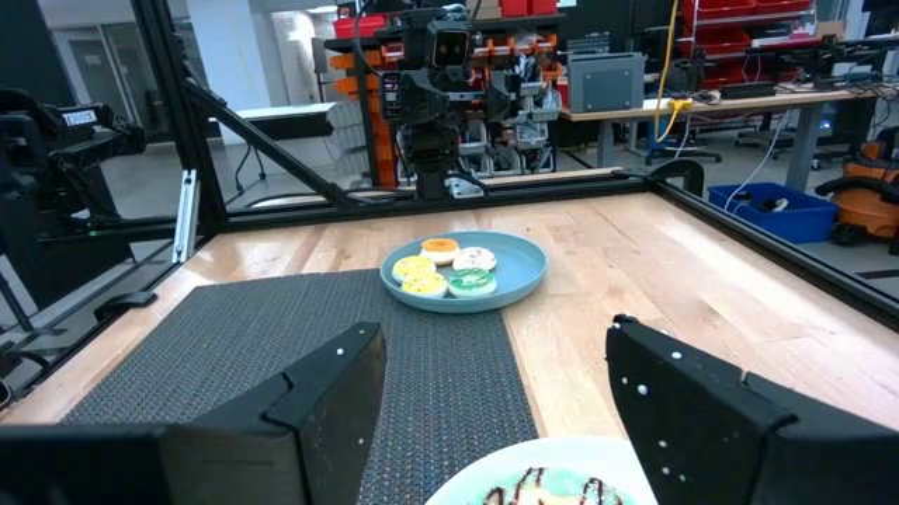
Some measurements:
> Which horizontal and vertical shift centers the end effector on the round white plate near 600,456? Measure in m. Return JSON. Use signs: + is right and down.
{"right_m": 0.069, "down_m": 0.134}
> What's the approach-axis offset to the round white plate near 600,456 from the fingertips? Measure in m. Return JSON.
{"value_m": 0.098}
